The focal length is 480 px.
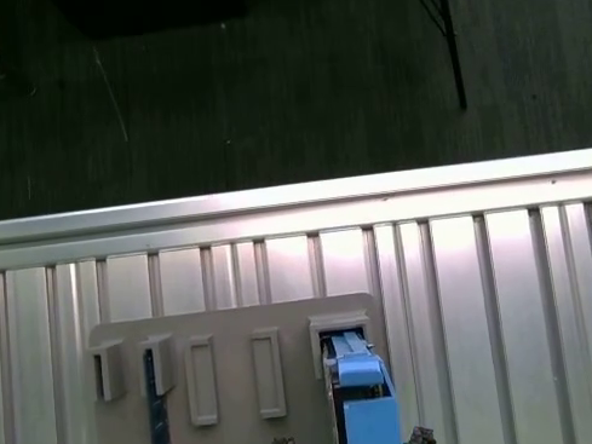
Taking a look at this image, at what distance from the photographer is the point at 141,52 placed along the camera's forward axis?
47.52 inches

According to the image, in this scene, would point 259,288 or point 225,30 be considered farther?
point 225,30

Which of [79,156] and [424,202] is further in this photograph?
[79,156]

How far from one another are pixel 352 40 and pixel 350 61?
0.05 m

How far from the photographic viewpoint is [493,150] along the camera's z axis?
3.663 ft

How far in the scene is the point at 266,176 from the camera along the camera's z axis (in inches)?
44.98

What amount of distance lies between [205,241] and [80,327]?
0.363 ft

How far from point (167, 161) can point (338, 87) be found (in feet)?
1.48

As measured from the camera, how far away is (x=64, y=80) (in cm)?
120.8

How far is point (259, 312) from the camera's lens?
1.087ft

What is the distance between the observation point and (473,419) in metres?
0.32

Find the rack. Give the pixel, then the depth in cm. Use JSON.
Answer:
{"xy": [225, 357], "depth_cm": 32.8}

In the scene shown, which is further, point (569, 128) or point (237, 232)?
point (569, 128)

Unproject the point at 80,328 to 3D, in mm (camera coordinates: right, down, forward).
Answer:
(-157, 78, 345)

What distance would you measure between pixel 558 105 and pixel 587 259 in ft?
3.10

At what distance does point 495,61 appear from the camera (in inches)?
45.50

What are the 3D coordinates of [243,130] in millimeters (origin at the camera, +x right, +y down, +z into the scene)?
(-126, -222, 1166)

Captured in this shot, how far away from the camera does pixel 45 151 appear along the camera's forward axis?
1.19m
